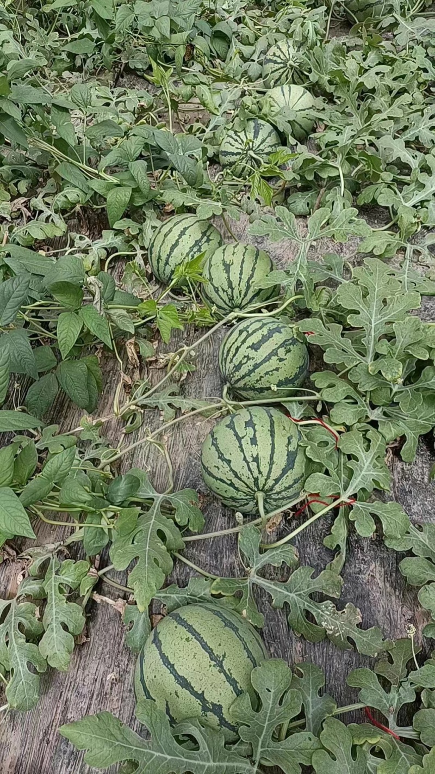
Where along the depth axis is the point at (x=388, y=399), counting from the camera? A rough figure will do.
Answer: 1.2 m
Where along the depth axis is the striped watermelon at (x=199, y=664), counting from the camera? A rough figure will do.
Answer: 1.0 m
Where along the depth axis is the broad green leaf at (x=62, y=612), counting from the camera? A rough figure will do.
Answer: 1.1 m
